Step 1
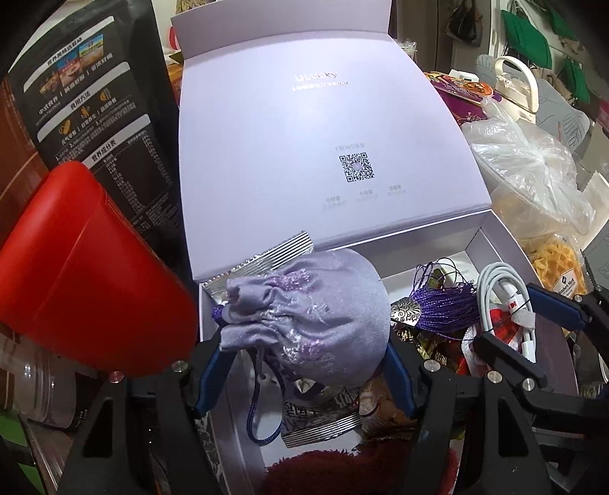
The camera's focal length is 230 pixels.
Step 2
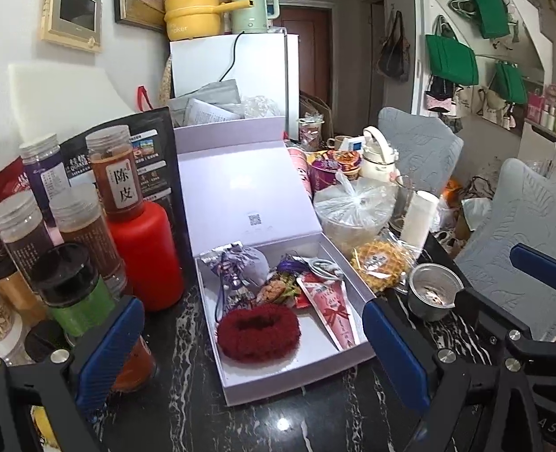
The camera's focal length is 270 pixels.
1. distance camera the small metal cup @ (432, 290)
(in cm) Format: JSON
{"estimate_cm": 40.8}
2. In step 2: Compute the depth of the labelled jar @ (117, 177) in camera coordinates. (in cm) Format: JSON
{"estimate_cm": 28.3}
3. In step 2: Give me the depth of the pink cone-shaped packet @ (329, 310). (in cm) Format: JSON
{"estimate_cm": 36.4}
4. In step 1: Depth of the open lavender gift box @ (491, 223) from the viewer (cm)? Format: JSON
{"estimate_cm": 13.9}
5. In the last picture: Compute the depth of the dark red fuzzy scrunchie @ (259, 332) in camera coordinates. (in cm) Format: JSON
{"estimate_cm": 30.8}
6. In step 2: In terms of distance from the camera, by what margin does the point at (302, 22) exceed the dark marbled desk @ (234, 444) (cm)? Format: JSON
{"estimate_cm": 278.5}
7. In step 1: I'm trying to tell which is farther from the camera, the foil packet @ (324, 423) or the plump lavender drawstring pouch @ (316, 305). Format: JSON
{"estimate": "foil packet"}
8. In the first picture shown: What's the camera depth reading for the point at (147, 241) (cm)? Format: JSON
{"estimate_cm": 16.5}
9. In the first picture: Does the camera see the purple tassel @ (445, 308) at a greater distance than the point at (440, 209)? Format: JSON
{"estimate": false}
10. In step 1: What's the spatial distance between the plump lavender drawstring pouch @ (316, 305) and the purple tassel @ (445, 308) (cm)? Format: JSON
{"estimate_cm": 7.6}
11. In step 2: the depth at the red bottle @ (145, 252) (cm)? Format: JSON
{"estimate_cm": 32.2}
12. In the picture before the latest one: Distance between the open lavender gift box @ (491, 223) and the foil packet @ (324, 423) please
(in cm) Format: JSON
{"estimate_cm": 18.6}
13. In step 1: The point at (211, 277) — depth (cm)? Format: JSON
{"estimate_cm": 12.3}
